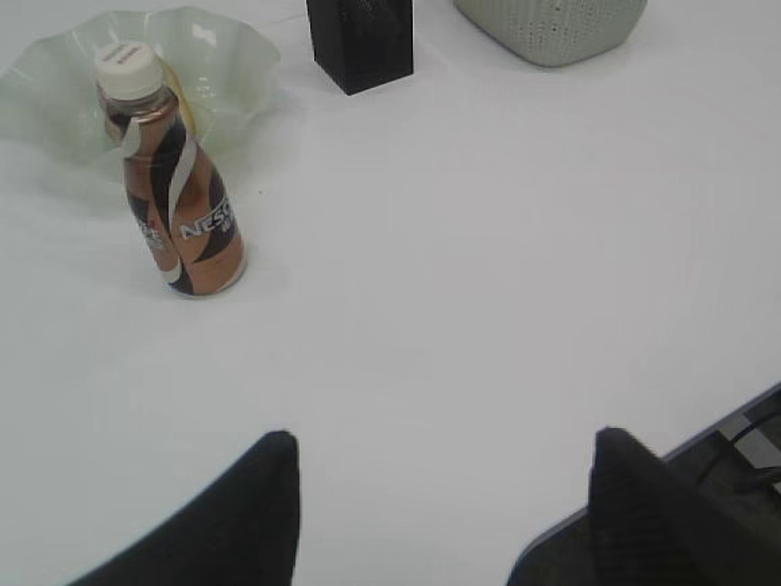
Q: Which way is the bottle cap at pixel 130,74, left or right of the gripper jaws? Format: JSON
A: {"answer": "left"}
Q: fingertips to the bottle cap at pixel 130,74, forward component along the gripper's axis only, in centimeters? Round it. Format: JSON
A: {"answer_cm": 26}
